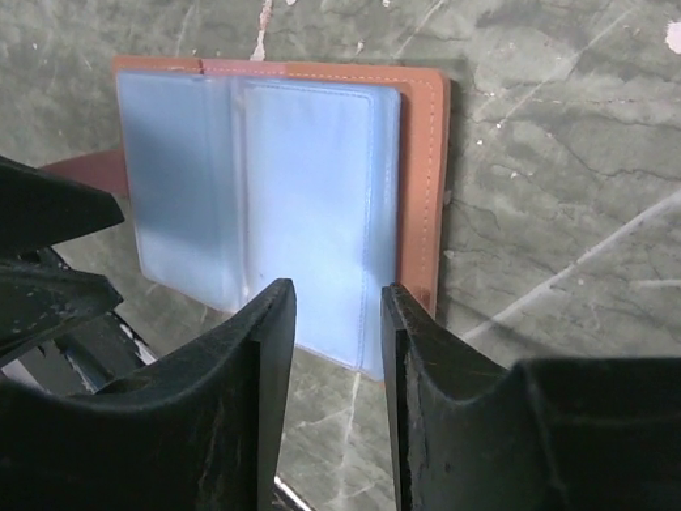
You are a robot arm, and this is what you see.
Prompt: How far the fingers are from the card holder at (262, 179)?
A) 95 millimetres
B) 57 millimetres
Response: B

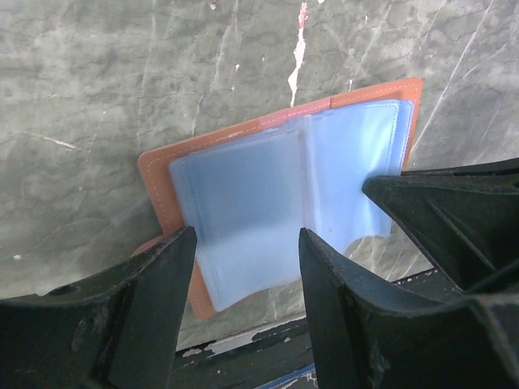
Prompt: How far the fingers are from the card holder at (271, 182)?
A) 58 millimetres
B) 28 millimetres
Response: B

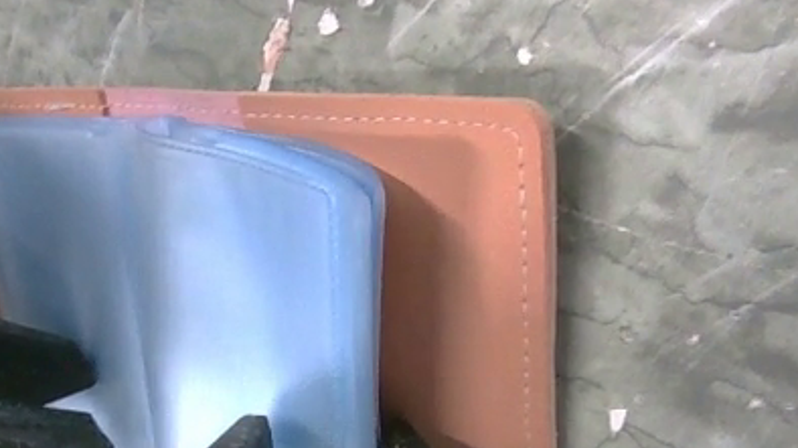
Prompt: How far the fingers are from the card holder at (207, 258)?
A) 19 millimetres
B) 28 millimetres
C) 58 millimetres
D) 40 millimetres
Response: D

